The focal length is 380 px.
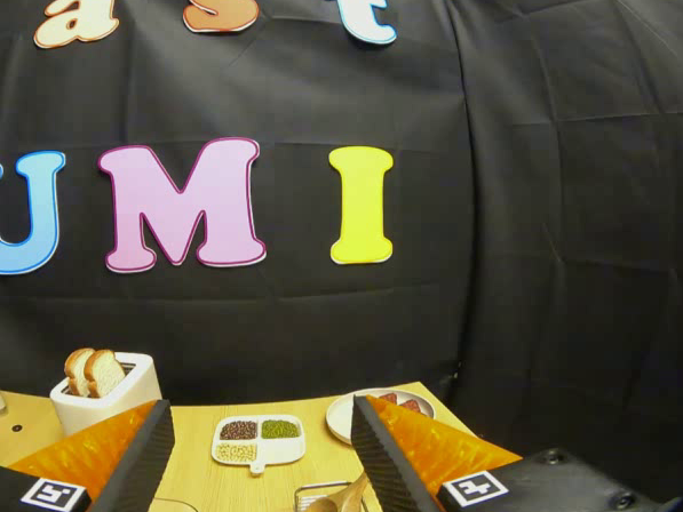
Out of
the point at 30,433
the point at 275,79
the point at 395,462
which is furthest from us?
the point at 275,79

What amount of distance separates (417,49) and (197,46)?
70.4cm

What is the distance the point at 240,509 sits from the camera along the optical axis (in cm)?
39.0

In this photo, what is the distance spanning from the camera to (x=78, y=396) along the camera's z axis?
1.382 ft

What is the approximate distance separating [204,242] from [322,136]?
408mm

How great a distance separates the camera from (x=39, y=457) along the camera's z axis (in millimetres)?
66

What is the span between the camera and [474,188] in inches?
42.00

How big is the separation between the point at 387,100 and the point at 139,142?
0.673m

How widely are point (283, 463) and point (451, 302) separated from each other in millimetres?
715

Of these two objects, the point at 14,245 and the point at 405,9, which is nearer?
the point at 14,245

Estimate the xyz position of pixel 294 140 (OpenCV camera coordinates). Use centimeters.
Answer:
(-10.2, -31.0, 82.3)

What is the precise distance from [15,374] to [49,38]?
0.968 metres

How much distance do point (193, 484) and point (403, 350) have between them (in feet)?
2.287

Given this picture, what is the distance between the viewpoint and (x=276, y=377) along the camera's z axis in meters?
0.855

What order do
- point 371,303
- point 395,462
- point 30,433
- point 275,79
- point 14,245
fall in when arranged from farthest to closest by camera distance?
point 371,303 → point 275,79 → point 14,245 → point 30,433 → point 395,462

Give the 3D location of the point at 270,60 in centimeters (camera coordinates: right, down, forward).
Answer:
(-15.1, -55.3, 78.1)

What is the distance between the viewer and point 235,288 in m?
0.789

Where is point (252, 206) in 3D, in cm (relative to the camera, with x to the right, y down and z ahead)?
(-19.5, -12.5, 78.7)

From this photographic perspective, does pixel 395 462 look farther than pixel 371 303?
No

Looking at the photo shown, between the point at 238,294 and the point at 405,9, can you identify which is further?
the point at 405,9

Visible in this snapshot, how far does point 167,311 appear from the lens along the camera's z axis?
2.390 ft

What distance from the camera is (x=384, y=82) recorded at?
37.29 inches

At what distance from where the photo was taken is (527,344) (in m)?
0.906
